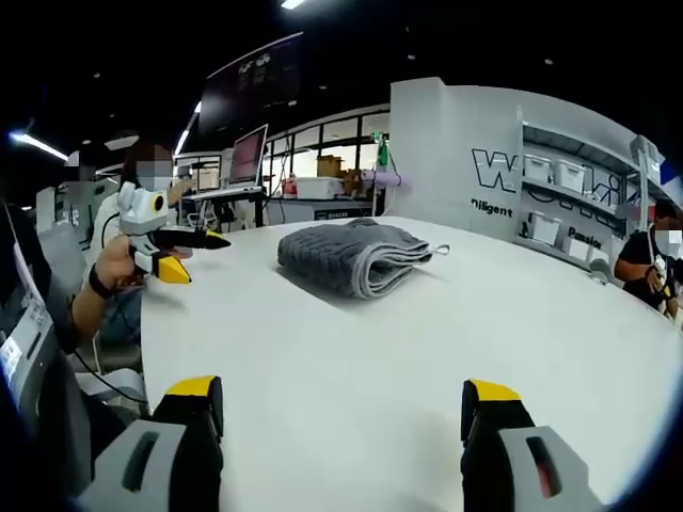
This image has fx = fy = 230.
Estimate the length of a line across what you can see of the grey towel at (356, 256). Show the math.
Actual size ≈ 19.1 cm
Endpoints: (287, 235), (408, 273)
Size in the image = √((408 - 287)² + (273 - 235)²) = 127 px
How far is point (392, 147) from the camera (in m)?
2.73
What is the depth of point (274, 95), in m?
0.57
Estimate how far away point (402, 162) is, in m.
2.72
